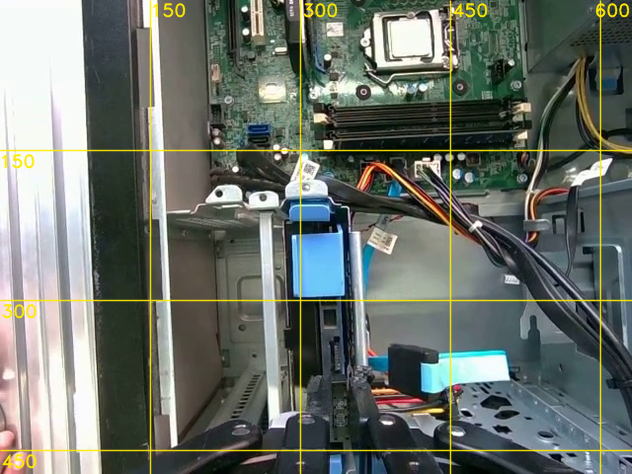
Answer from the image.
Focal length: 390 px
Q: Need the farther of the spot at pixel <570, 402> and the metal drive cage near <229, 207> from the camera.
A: the spot at pixel <570, 402>
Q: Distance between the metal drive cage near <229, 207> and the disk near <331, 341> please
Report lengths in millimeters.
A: 74 millimeters
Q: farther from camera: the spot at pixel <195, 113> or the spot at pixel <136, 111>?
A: the spot at pixel <195, 113>
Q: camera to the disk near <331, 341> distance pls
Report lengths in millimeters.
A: 166 millimeters
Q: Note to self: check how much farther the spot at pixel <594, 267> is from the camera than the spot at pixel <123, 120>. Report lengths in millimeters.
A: 150 millimeters
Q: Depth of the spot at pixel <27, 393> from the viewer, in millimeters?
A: 321 millimeters
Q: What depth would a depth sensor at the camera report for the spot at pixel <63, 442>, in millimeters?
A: 319 millimeters
